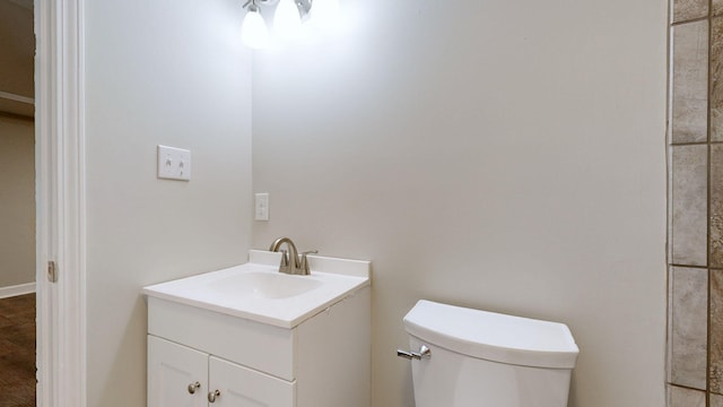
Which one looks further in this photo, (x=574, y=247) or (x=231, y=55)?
(x=231, y=55)

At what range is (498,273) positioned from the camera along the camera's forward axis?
96 centimetres

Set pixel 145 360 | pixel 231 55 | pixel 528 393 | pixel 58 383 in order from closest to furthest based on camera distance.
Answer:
pixel 528 393, pixel 58 383, pixel 145 360, pixel 231 55

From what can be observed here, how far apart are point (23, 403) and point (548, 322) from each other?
8.09 feet

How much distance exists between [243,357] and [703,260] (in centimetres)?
118

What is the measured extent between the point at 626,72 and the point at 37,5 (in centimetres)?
167

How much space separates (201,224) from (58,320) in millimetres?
487

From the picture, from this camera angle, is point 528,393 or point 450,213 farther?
point 450,213

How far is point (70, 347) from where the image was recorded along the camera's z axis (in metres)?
0.86

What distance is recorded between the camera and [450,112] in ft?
3.39

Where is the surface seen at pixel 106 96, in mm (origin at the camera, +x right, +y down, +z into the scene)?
(-790, -331, 938)

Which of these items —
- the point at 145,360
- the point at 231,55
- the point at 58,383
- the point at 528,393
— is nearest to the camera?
the point at 528,393

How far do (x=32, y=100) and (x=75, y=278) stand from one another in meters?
3.55

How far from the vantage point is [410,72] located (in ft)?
3.59

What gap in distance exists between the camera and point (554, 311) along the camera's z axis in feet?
2.92

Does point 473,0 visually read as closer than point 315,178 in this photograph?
Yes

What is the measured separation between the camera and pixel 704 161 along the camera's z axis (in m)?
0.74

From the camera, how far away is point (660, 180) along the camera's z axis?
0.79 m

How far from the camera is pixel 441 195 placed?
104cm

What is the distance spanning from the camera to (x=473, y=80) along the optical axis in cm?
100

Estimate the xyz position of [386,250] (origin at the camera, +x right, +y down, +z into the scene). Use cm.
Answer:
(9, 17, 112)

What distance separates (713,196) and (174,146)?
160 cm

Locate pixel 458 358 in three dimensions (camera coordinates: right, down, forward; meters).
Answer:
(0.24, 0.39, 0.76)
